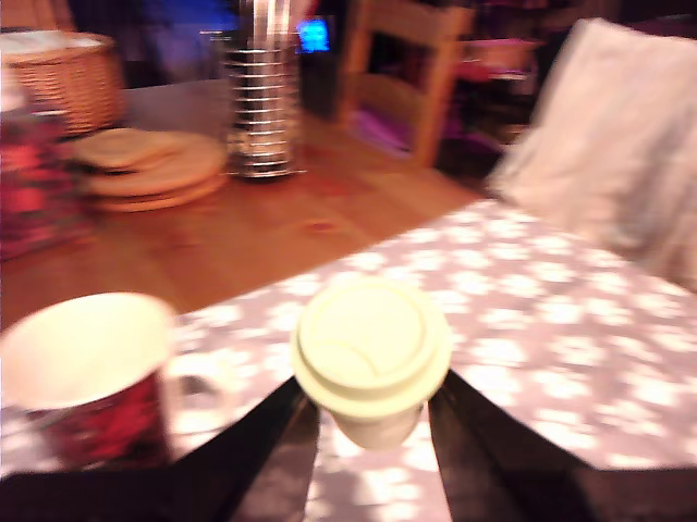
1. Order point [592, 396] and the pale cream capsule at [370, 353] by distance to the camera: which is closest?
the pale cream capsule at [370, 353]
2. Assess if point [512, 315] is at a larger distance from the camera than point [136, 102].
no
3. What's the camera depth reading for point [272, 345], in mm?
346 millimetres
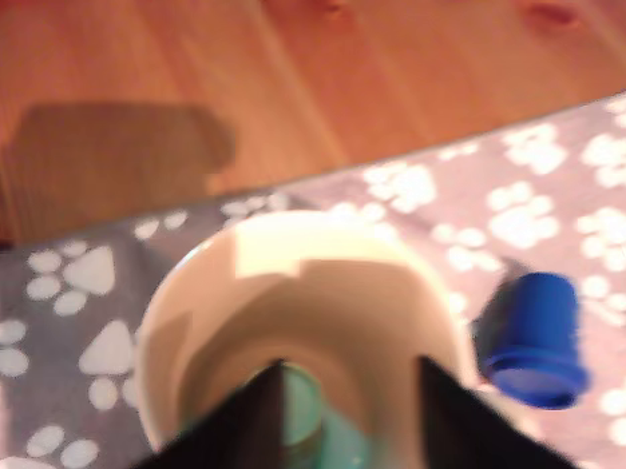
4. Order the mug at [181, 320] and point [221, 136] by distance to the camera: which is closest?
the mug at [181, 320]
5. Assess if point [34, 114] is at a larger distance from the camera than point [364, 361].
yes
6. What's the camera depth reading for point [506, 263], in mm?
258 millimetres
